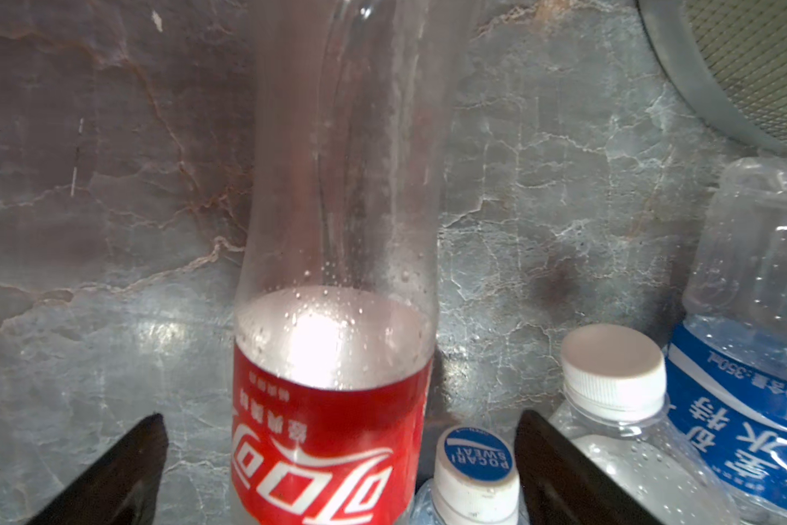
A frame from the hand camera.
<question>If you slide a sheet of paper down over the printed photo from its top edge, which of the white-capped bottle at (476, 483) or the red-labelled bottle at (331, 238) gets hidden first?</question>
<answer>The red-labelled bottle</answer>
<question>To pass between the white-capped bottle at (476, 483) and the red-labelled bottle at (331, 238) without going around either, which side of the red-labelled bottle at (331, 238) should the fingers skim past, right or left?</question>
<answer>Right</answer>
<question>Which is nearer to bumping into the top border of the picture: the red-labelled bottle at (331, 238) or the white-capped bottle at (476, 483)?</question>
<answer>The red-labelled bottle</answer>
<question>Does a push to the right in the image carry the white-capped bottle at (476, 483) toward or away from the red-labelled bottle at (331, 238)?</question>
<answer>Away from</answer>
